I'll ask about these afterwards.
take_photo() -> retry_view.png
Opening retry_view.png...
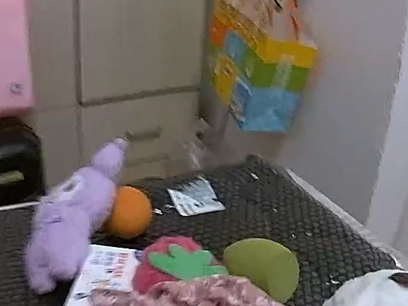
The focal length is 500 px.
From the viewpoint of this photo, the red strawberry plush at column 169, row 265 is 29.9 cm away.
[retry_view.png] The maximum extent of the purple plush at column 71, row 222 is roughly 11.9 cm.
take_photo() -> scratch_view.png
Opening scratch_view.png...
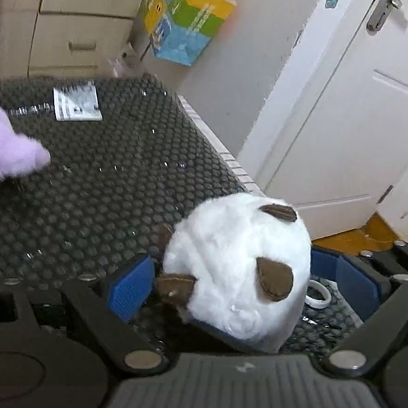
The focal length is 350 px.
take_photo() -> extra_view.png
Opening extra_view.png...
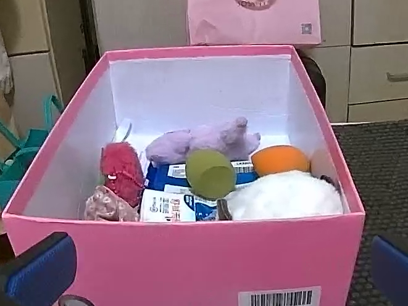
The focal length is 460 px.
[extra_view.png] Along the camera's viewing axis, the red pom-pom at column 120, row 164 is 40.2 cm out.
